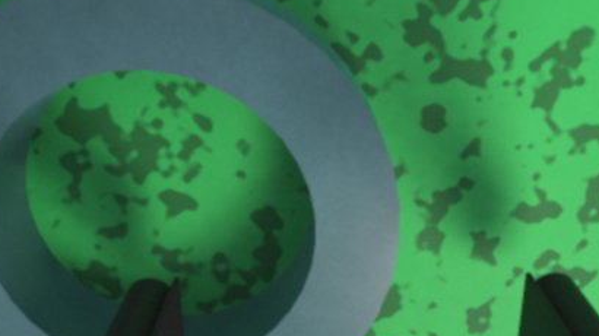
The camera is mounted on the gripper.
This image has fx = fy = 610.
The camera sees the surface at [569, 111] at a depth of 156 millimetres.
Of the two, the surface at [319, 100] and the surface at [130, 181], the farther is the surface at [130, 181].
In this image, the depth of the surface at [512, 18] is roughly 148 millimetres.
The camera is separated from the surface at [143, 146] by 161 millimetres.
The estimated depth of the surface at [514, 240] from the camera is 169 millimetres.
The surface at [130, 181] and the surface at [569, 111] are 117 millimetres apart.
